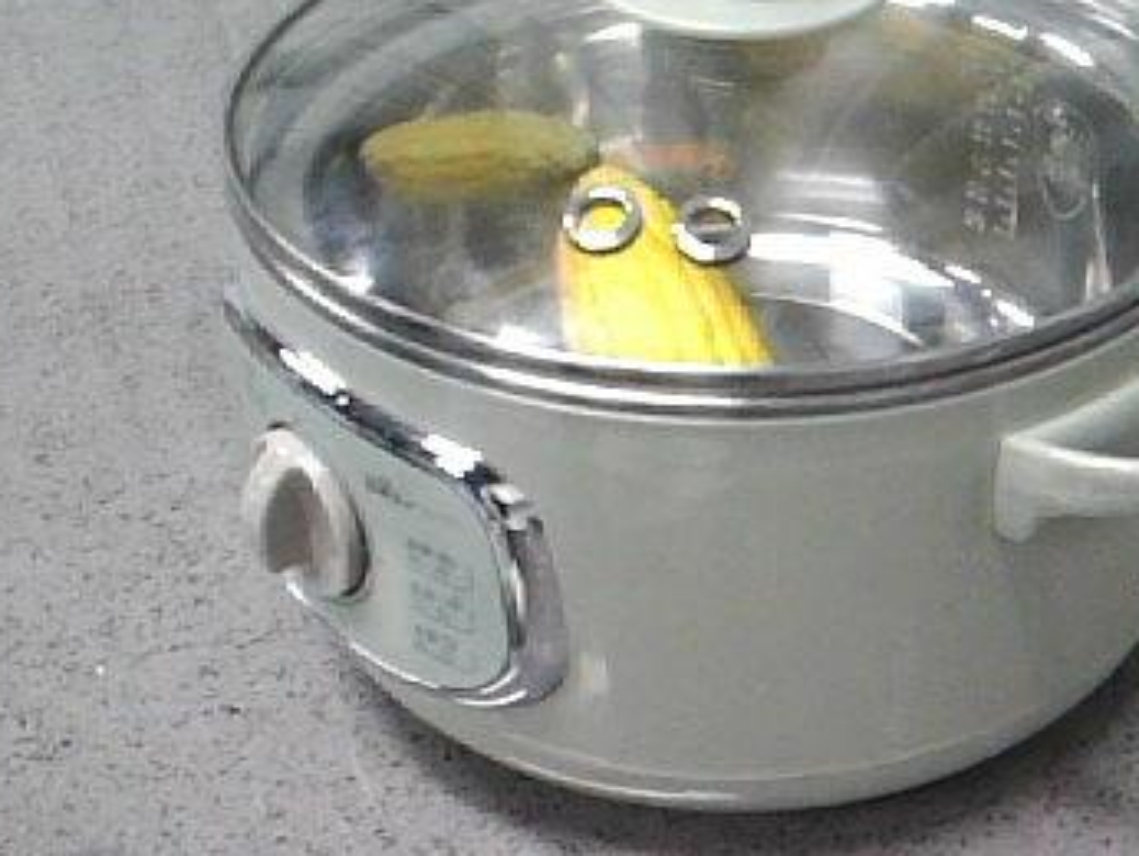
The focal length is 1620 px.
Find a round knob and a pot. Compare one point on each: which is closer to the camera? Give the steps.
Round knob: pixel (294, 505), depth ~ 35.1 cm
Pot: pixel (689, 482), depth ~ 31.1 cm
Depths: 31.1 < 35.1
Closer: pot
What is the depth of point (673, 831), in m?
0.404
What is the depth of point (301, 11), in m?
0.414
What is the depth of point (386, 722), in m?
0.432
